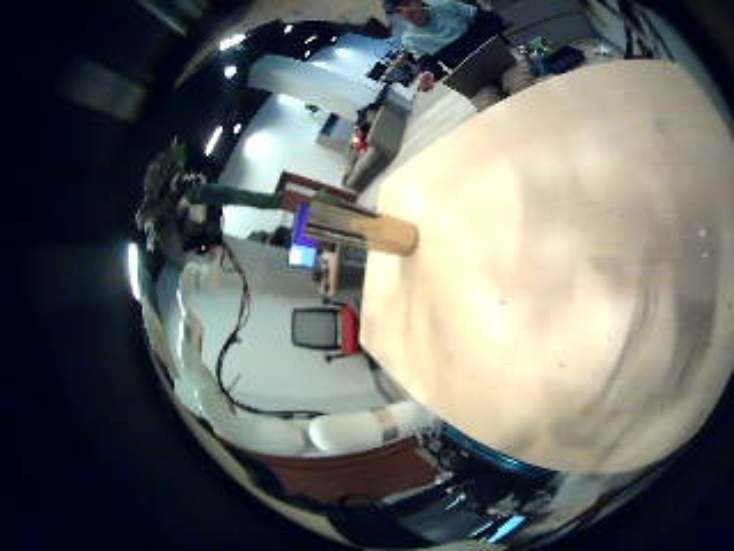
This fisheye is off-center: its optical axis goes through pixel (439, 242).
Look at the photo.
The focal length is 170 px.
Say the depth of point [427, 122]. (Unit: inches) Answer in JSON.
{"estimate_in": 85.8}
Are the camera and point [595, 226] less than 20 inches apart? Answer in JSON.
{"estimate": true}
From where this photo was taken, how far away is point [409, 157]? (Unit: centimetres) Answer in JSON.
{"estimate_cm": 228.5}
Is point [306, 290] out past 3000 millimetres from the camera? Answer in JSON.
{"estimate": false}
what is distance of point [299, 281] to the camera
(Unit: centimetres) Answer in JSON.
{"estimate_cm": 202.1}
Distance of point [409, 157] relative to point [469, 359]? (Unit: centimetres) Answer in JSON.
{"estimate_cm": 251.8}
